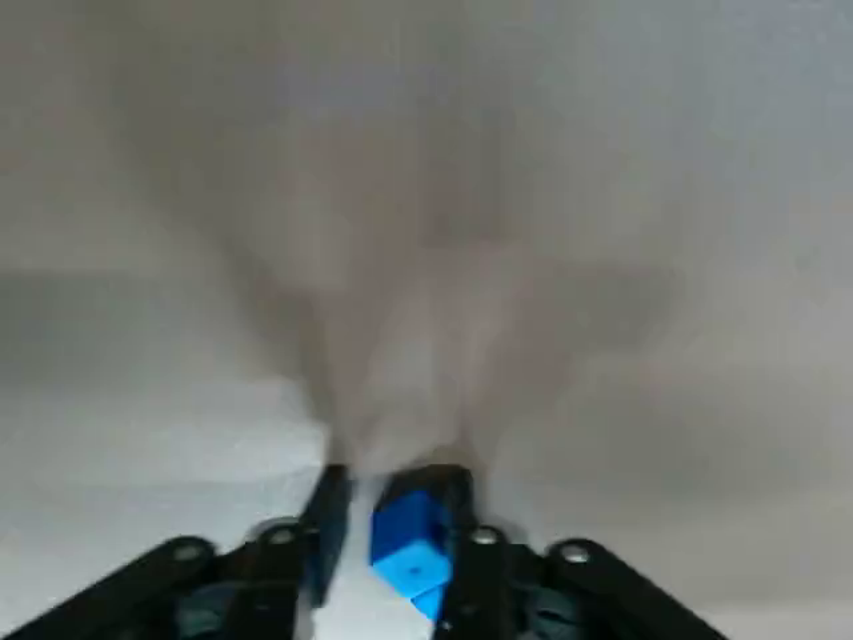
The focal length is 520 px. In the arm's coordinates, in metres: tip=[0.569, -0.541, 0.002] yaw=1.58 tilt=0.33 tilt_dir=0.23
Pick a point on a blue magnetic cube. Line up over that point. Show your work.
Blue magnetic cube: at (411, 540)
Where the gripper would land: (401, 495)
Offset right in the picture ~ 0.002 m
Offset up in the picture ~ 0.005 m (as if seen from straight overhead; perspective puts the point's pixel below the landing spot)
Picture right, in the arm's axes = (cos(yaw), sin(yaw)) = (cos(1.58), sin(1.58)) = (-0.009, 1.000)
Picture up, in the arm's axes = (-sin(yaw), cos(yaw)) = (-1.000, -0.009)
Move = offset right * picture right + offset up * picture up = 0.002 * (-0.009, 1.000) + 0.005 * (-1.000, -0.009) = (-0.005, 0.002) m
Target = tip + move = (0.569, -0.541) + (-0.005, 0.002) = (0.564, -0.539) m
Length of the move = sqrt((-0.005)**2 + 0.002**2) = 0.005 m
Lined up before the move (within 0.02 m)? 0.005 < 0.02, so yes
